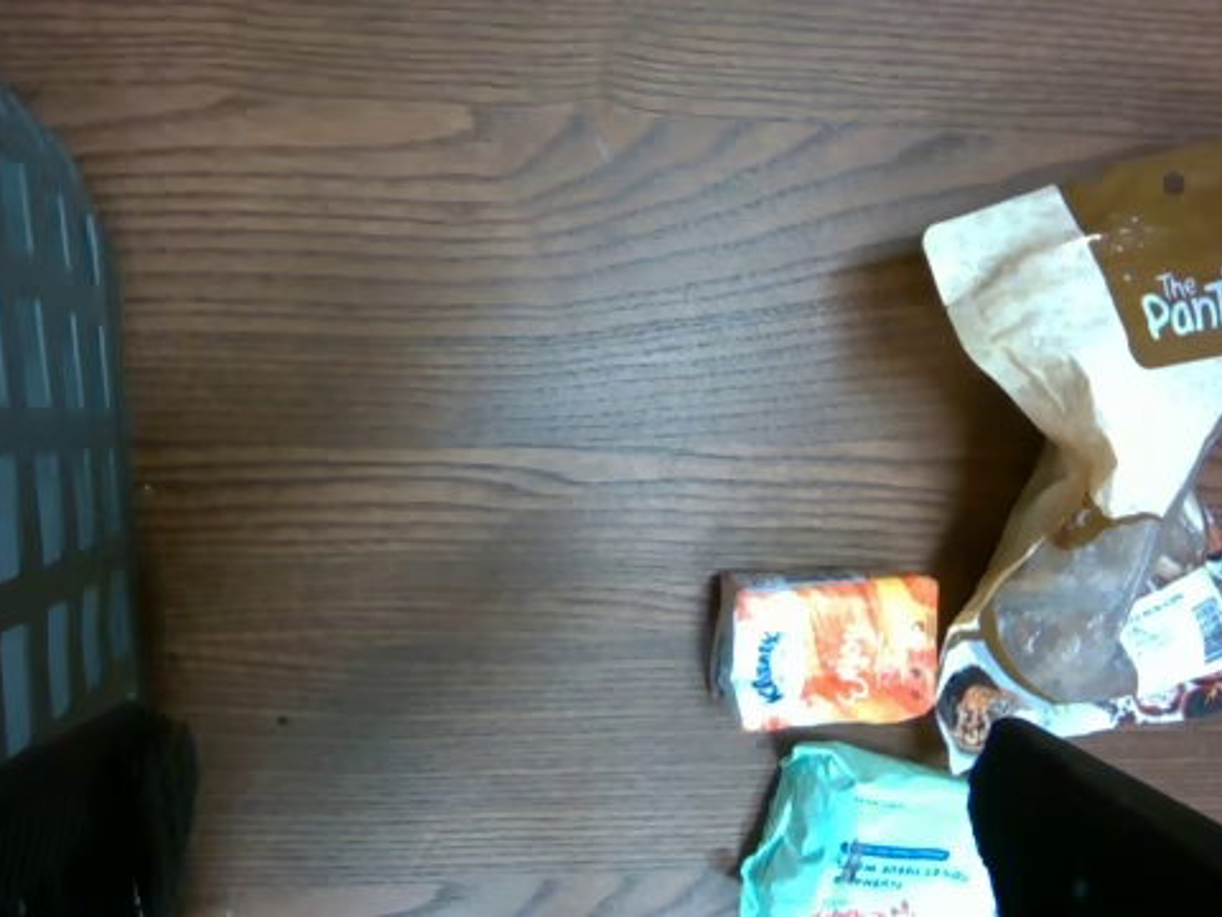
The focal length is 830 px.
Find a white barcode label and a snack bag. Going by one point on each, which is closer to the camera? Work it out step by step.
White barcode label: pixel (1179, 640), depth ~ 30.3 cm
Snack bag: pixel (1129, 281), depth ~ 24.7 cm
Comparison: 24.7 < 30.3
Closer: snack bag
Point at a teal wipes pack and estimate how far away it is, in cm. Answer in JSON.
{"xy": [864, 854], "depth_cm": 29.4}
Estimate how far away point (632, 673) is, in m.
0.31
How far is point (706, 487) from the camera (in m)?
0.31
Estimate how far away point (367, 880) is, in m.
0.30
